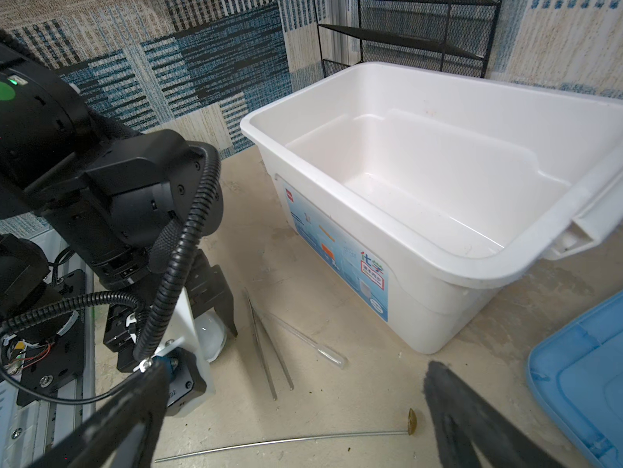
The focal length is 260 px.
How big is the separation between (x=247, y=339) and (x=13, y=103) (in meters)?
0.28

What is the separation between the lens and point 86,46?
46.2 cm

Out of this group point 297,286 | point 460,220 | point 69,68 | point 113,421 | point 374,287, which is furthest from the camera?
point 69,68

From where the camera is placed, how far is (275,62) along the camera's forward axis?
0.67 meters

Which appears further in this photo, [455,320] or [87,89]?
[87,89]

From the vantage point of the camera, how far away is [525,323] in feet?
0.96

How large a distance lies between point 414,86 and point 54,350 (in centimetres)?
58.7

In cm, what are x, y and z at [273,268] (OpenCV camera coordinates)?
(-5.7, 4.8, 38.9)

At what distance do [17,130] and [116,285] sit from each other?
121mm

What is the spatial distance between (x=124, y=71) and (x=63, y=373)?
1.686ft

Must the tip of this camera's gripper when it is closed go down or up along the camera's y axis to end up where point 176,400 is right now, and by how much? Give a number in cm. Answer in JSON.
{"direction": "down", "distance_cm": 5.5}

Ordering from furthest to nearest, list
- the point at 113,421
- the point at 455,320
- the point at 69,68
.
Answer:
the point at 69,68 → the point at 455,320 → the point at 113,421

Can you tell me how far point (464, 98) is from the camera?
1.034 ft

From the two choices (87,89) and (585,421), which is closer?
(585,421)

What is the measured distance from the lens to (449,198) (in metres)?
0.39

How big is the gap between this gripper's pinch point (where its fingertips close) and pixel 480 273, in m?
0.11

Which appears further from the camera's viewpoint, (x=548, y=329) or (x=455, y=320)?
(x=548, y=329)

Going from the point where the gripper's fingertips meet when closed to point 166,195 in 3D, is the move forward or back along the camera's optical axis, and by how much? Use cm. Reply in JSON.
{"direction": "forward", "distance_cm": 6.9}

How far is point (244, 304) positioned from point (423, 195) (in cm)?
31.2

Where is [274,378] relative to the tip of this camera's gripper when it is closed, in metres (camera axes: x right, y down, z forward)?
(-0.035, 0.098, 0.193)

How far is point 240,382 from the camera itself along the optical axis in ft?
0.95

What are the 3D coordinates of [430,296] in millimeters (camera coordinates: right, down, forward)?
(84, 41, 194)

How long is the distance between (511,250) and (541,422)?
0.19 meters

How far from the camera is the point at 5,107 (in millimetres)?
138

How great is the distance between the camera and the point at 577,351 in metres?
0.26

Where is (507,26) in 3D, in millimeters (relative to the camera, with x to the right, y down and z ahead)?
(317, -315, 441)

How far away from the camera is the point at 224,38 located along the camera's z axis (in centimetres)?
57.8
